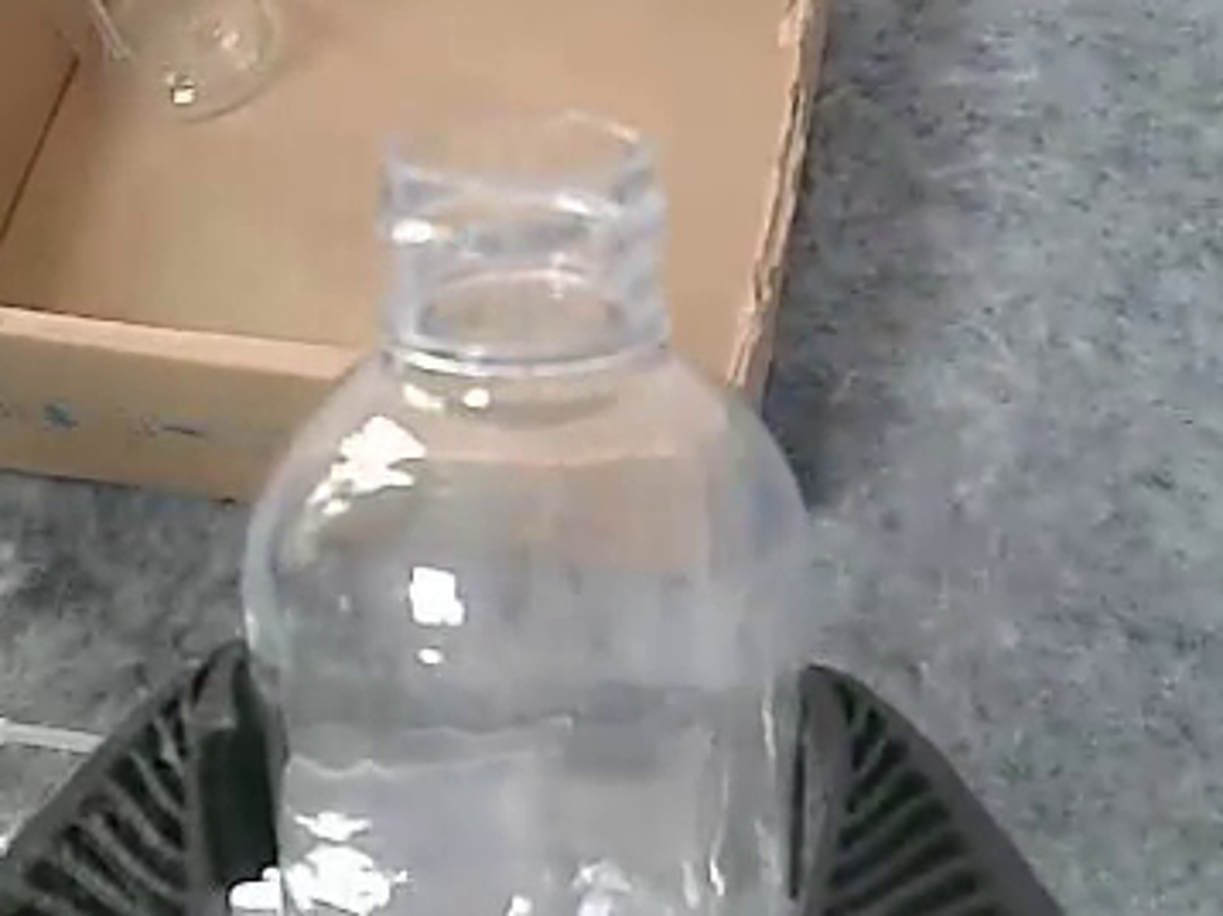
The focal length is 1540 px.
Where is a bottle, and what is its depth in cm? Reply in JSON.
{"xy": [531, 541], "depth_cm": 12.5}
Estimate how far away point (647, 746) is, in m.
0.125
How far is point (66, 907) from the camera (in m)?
0.101
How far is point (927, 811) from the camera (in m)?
0.112
